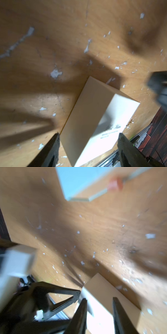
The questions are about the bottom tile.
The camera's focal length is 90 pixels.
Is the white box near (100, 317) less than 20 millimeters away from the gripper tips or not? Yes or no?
no
